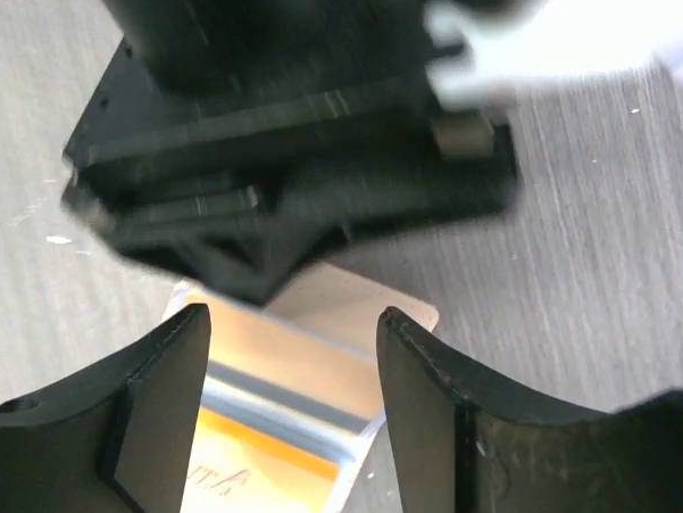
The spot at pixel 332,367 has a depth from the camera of 216 mm.
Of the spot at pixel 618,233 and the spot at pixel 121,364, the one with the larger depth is the spot at pixel 618,233.
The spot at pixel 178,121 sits 97 mm from the camera.
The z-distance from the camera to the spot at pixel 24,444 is 48 mm.
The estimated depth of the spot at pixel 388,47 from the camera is 91 mm.
